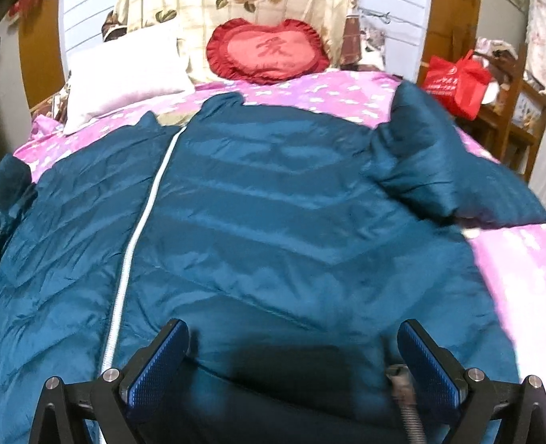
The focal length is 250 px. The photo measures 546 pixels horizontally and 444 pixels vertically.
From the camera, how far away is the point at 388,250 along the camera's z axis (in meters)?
0.170

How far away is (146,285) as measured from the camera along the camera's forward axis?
0.149 m

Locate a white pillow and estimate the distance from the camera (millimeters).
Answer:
[123, 74], 551 millimeters

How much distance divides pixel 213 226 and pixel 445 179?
198 millimetres

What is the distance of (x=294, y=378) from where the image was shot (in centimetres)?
10.4

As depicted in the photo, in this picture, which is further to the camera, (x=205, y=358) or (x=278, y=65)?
(x=278, y=65)

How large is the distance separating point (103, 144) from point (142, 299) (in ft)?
0.980

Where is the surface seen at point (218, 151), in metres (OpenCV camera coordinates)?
(-0.065, -0.084, 0.279)

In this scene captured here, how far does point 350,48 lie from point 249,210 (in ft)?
2.987

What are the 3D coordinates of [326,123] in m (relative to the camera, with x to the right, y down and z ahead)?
(0.074, -0.141, 0.325)

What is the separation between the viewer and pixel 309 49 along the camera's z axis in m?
0.787

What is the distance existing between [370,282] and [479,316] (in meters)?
0.088

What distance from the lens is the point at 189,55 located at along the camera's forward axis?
0.727 m

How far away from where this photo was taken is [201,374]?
0.344 ft

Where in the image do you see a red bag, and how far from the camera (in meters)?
(455,82), 0.724 meters

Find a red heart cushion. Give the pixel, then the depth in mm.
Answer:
(267, 50), 750 mm

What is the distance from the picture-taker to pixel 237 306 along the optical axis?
0.442 feet

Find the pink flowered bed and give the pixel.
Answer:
(544, 287)

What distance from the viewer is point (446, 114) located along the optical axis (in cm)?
23.4

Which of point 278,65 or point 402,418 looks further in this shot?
point 278,65

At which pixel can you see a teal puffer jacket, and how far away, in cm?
(272, 223), 19.0 cm

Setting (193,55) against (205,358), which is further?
(193,55)
